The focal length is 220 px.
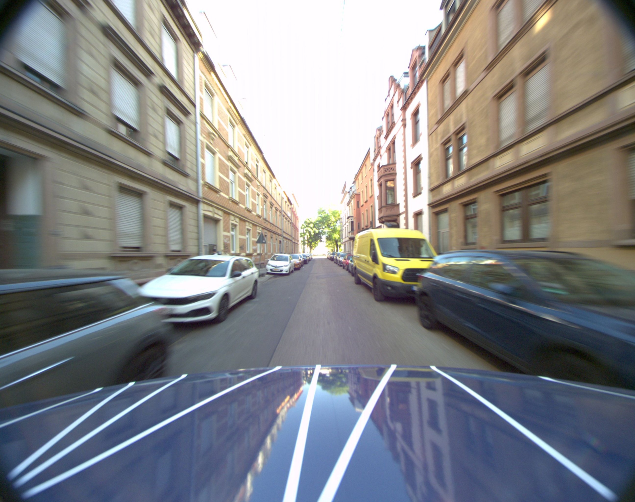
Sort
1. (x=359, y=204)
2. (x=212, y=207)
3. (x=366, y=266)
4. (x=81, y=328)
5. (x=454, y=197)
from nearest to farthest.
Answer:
(x=81, y=328) → (x=366, y=266) → (x=454, y=197) → (x=212, y=207) → (x=359, y=204)

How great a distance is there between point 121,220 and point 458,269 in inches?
346

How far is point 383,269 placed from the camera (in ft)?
20.8

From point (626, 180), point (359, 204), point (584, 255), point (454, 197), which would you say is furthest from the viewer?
point (359, 204)

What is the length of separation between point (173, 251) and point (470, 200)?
40.7ft

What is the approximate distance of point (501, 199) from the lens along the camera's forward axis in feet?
26.1

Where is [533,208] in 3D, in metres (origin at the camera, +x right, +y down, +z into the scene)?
(6.54, -1.37, 6.79)

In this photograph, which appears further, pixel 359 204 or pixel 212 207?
pixel 359 204

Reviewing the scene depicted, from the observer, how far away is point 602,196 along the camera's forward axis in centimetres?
498

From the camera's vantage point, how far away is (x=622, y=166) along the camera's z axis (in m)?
4.69

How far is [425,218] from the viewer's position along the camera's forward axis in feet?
44.0

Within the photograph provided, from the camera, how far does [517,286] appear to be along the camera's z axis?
2.57 metres

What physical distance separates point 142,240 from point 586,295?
32.4 ft

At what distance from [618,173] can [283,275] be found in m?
15.4

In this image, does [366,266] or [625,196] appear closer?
[625,196]

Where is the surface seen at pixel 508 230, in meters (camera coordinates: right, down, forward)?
(6.87, -0.82, 8.06)

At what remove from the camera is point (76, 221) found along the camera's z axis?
206 inches

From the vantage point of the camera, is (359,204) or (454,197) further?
(359,204)

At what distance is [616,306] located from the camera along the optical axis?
7.34ft

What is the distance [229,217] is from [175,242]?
533cm

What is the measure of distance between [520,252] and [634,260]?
8.31 ft

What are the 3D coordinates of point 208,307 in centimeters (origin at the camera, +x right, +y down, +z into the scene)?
(-232, 114, 469)

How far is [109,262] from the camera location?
597 centimetres
